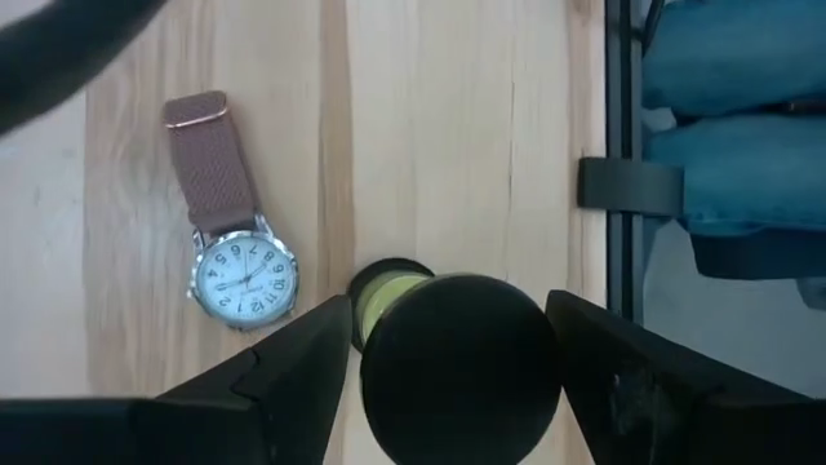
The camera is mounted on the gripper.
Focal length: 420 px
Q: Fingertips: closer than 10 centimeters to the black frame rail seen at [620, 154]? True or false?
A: False.
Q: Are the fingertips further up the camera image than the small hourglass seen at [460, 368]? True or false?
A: True.
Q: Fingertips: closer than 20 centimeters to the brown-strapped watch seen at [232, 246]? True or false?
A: True.
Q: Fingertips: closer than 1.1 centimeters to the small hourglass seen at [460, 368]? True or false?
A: False.
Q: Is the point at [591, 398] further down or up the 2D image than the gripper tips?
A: Down.
